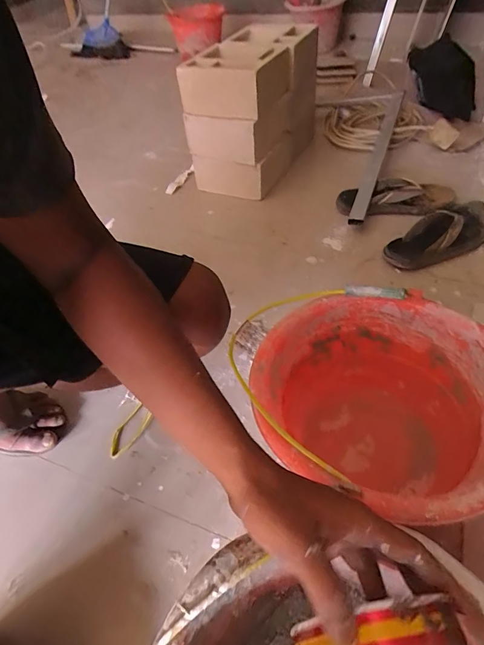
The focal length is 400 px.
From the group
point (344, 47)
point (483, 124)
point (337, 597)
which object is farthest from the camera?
point (344, 47)

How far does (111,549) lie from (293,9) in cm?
259.5

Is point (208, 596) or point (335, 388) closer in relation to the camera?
point (208, 596)

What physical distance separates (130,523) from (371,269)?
2.164 feet

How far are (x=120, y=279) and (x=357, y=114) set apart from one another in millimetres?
1405

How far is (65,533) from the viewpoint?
547 millimetres

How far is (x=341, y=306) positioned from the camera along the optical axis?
0.53 meters

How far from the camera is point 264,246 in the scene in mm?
985

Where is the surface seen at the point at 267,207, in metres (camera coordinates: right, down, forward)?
(0.070, -0.319, 1.106)

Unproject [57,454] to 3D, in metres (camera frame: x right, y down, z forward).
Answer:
(-0.287, 0.206, 0.621)

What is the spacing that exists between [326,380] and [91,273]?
1.282 feet

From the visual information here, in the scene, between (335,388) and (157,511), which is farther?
(335,388)

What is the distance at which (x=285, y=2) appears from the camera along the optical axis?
2.13 m

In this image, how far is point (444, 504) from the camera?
0.35m

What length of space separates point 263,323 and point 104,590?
0.48 meters

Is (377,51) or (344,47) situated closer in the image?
(377,51)

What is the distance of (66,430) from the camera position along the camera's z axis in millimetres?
654

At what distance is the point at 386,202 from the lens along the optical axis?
39.02 inches

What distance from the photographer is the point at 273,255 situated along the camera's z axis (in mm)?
947

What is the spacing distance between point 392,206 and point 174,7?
2.14 m

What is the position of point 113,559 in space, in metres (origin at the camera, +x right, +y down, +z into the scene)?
(-0.167, 0.308, 0.517)

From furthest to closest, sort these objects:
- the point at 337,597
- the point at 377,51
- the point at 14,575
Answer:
the point at 377,51 > the point at 14,575 > the point at 337,597

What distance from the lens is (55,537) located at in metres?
0.55
